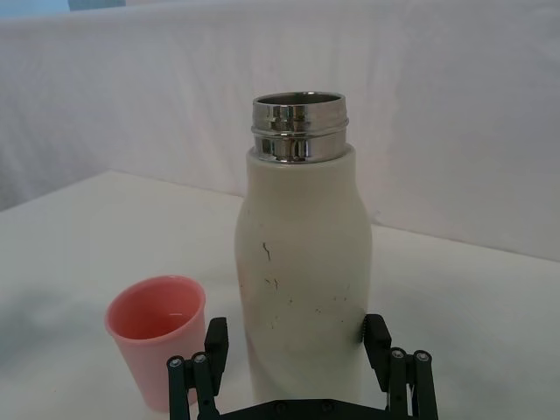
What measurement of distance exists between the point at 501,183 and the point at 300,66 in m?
0.285

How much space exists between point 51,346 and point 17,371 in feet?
0.097

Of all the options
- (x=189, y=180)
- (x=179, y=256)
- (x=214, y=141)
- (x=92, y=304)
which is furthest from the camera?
(x=189, y=180)

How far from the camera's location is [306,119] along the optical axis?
5.11 inches

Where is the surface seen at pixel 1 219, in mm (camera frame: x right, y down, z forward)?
(-485, 6, 588)

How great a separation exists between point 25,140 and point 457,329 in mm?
1022

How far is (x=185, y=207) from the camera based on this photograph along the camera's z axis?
0.590 m

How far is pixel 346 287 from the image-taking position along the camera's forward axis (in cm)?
16.1

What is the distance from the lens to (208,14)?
47.9cm

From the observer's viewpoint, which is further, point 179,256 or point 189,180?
point 189,180

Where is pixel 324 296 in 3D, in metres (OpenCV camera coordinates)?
(0.018, 0.035, 0.151)

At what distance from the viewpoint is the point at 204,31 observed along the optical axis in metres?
0.492

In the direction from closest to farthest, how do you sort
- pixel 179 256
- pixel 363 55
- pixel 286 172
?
pixel 286 172 → pixel 363 55 → pixel 179 256

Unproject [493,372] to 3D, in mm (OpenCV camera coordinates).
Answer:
(172, 128, 279)

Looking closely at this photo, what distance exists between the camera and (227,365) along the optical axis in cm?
29.8

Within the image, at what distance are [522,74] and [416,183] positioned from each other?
0.158 m

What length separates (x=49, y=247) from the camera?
1.623ft

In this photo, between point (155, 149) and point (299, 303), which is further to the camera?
point (155, 149)

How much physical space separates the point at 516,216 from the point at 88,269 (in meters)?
0.533

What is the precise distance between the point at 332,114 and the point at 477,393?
0.255 m

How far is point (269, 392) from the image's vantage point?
18.2 cm

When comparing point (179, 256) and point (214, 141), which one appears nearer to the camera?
point (179, 256)

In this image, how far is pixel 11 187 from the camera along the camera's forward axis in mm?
1026
